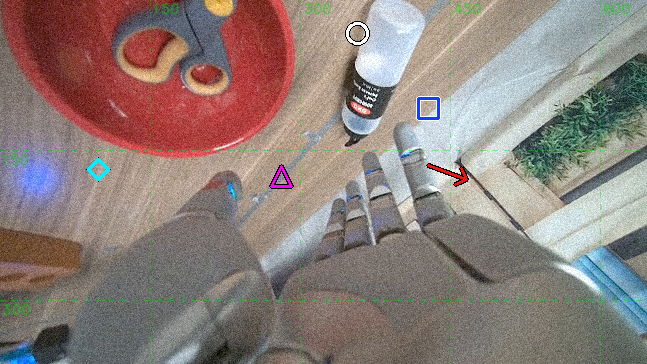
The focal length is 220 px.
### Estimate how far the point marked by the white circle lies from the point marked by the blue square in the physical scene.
Roughly 32.9 cm.

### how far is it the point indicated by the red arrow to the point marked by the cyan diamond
The distance is about 62.1 cm.

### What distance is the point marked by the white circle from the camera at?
26.5 cm or so.

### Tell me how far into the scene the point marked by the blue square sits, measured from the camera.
Looks like 52.1 cm.

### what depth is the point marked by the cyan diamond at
Depth: 24.2 cm.

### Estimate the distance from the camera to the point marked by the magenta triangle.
Maybe 43.8 cm.

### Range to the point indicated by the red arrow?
Somewhere near 50.1 cm.

